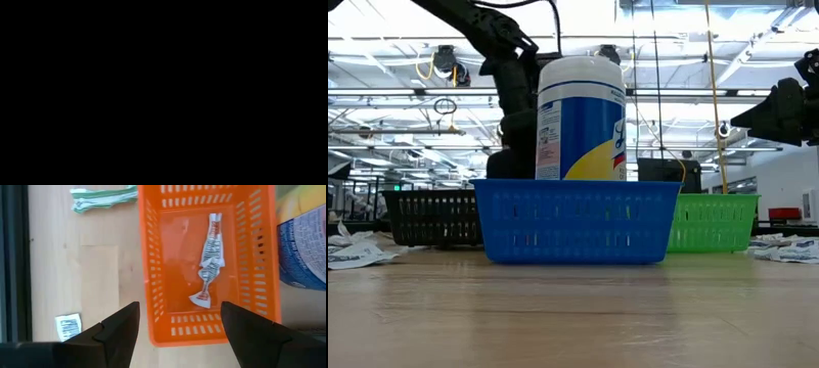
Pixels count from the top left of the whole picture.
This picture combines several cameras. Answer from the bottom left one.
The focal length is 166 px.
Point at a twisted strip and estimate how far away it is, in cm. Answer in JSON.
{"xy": [209, 261], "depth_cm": 18.1}
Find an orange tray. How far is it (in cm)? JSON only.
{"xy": [158, 287], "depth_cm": 17.3}
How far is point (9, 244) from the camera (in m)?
0.187
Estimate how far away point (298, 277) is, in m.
0.135
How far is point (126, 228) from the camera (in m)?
0.194
